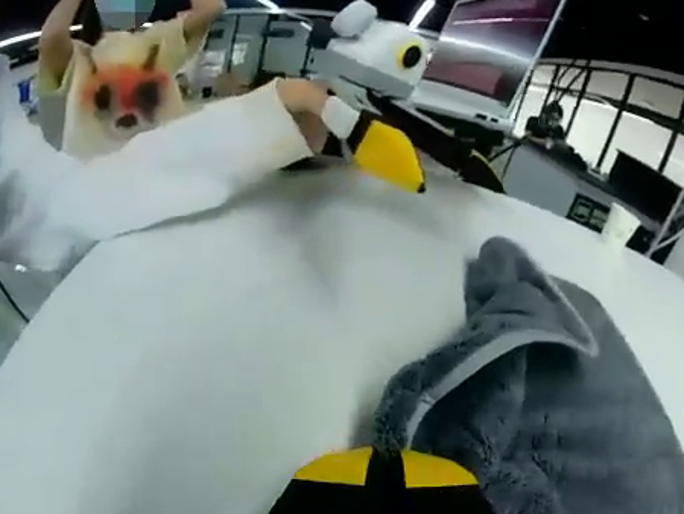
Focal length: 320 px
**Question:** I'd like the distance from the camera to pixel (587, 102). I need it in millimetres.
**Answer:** 3286 millimetres

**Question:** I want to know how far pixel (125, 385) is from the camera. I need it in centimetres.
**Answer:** 12.4 centimetres

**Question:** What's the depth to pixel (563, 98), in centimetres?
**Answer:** 383.8 centimetres

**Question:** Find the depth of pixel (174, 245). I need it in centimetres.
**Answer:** 22.7 centimetres

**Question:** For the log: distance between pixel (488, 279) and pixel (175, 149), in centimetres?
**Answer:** 28.0 centimetres

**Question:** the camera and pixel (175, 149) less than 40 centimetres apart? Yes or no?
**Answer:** yes

